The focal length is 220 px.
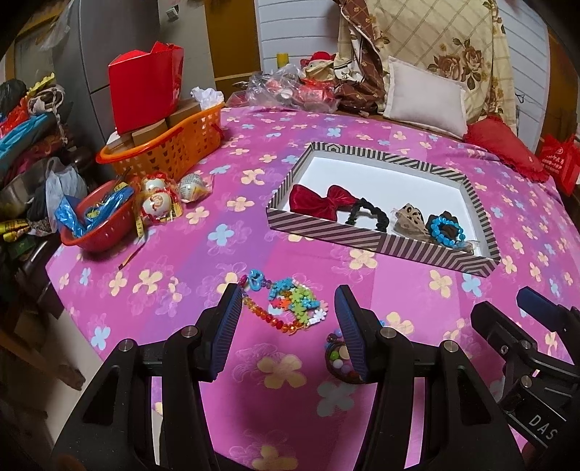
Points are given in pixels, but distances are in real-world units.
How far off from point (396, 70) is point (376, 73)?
12.7 cm

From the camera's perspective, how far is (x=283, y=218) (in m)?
0.28

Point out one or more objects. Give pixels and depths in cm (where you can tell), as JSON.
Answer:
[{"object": "striped tray", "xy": [428, 250], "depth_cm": 22.4}, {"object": "rainbow bead bracelet", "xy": [286, 308]}]

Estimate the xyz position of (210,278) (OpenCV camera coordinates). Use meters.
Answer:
(-0.091, 0.049, 0.254)

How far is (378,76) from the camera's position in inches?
29.69

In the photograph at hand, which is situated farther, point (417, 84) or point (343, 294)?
point (417, 84)

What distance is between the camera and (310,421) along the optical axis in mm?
141

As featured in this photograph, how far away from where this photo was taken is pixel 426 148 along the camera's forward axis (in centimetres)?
47.9

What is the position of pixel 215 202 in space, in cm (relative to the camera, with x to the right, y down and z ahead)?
(-12.0, -5.9, 36.0)

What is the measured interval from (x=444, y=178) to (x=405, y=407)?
0.45m

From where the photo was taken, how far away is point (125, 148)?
13.41 inches

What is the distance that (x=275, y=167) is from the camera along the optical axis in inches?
15.93

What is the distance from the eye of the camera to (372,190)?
1.157ft

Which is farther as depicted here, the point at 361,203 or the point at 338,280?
the point at 361,203

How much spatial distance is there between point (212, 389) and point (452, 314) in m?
0.26

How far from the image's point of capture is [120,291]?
24.1 centimetres

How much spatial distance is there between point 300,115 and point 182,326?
732mm

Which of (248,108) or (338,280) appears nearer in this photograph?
(338,280)
